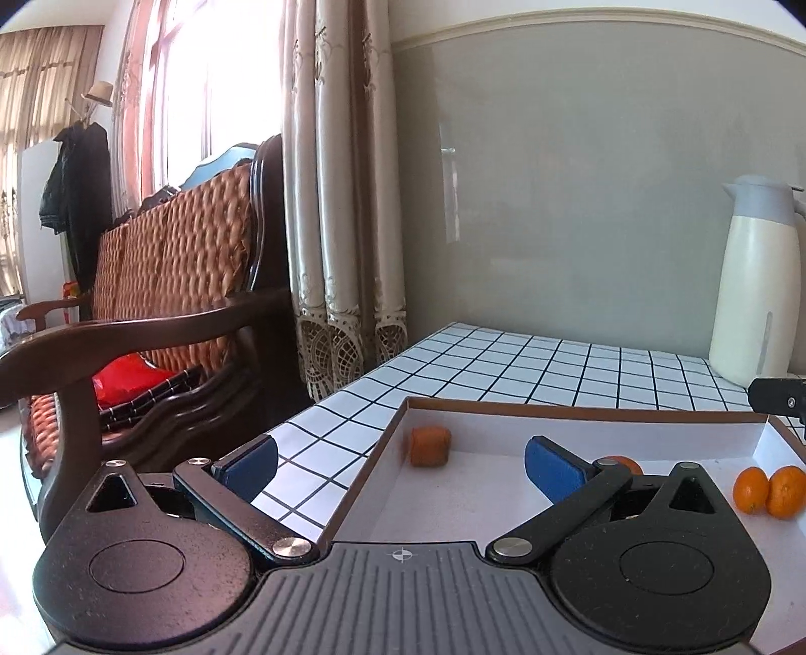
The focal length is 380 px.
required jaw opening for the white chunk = Not in frame.
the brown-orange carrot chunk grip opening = 0.028 metres.
